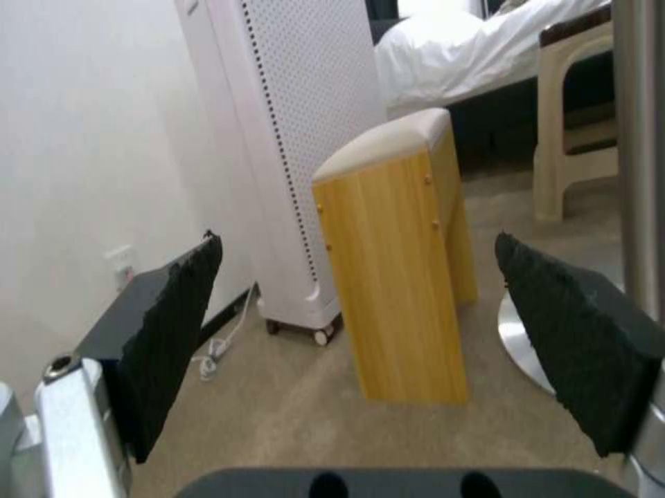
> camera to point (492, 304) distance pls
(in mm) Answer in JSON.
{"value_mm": 871}
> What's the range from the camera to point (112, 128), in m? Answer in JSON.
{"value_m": 1.085}
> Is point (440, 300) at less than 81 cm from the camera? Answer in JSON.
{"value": true}
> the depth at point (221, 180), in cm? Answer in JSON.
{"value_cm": 139.1}
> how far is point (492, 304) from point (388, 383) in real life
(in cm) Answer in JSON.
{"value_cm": 35.2}
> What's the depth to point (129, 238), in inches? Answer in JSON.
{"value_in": 43.9}
